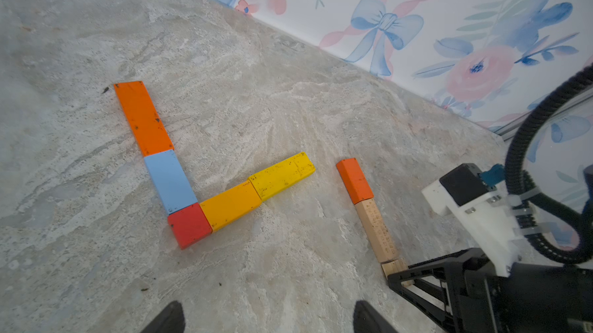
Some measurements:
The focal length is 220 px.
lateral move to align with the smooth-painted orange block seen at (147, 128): left: 12.5 cm
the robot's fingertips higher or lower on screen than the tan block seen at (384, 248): lower
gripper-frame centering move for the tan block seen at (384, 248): right: 14.2 cm, then down: 10.6 cm
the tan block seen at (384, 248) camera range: 27.8 cm
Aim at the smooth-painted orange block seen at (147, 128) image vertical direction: up
